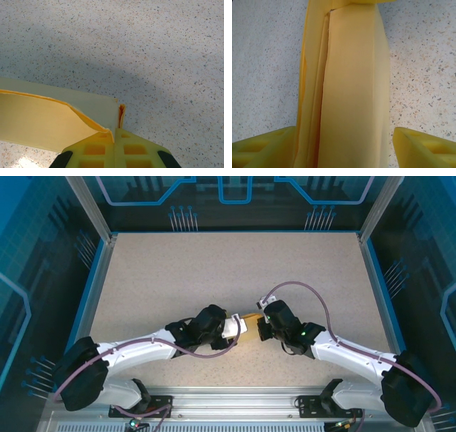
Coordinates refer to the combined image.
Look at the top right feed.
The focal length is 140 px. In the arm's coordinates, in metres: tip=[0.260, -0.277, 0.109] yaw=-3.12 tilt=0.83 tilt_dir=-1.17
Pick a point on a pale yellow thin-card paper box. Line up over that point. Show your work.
Pale yellow thin-card paper box: pixel (351, 87)
Going straight down, the gripper lands at: (345, 133)
Error right in the picture ≈ 0.006 m
Error up in the picture ≈ 0.031 m
Picture right, in the arm's axes = (cos(yaw), sin(yaw)) = (cos(-3.12), sin(-3.12)) = (-1.000, -0.022)
Picture up, in the arm's axes = (-sin(yaw), cos(yaw)) = (0.022, -1.000)
Move = error right × picture right + error up × picture up = 0.006 × (-1.000, -0.022) + 0.031 × (0.022, -1.000) = (-0.005, -0.031) m
Target = tip + move = (0.260, -0.277) + (-0.005, -0.031) = (0.255, -0.308) m
Length of the move = √((-0.005)² + (-0.031)²) = 0.031 m
Lined up already (within 0.02 m)? 0.031 ≥ 0.02, so no
